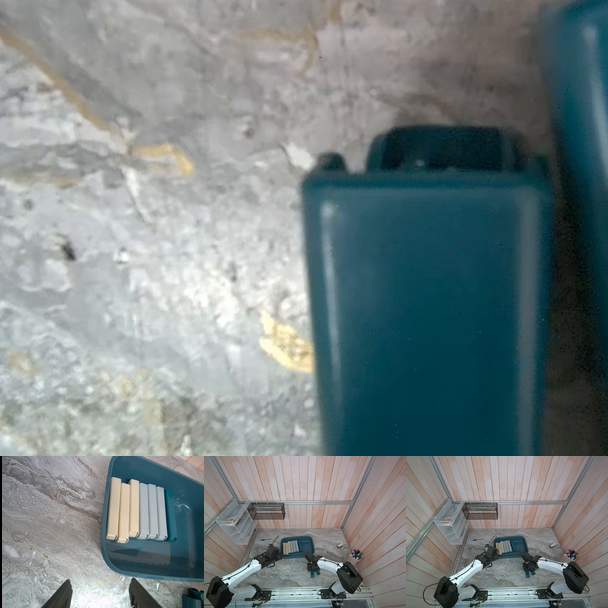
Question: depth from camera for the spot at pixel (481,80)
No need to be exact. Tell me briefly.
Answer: The spot at pixel (481,80) sits about 78 mm away.

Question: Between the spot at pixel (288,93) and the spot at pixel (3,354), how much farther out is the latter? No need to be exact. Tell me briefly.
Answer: by 35 mm

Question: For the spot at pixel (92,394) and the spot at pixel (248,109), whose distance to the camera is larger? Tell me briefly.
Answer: The spot at pixel (92,394), I'd say.

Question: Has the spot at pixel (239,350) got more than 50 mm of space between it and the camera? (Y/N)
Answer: Y

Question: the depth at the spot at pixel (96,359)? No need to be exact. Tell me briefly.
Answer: Looks like 117 mm.

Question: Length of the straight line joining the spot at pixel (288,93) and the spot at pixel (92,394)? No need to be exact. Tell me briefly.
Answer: It's about 71 mm.

